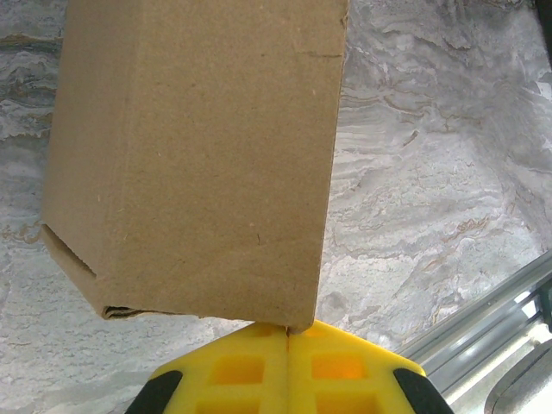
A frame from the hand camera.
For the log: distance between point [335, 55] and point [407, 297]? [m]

0.311

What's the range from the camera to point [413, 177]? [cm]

33.6

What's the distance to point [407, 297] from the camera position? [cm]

33.9

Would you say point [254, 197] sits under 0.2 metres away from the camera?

Yes

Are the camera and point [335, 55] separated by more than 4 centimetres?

Yes

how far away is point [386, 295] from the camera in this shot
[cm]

32.7

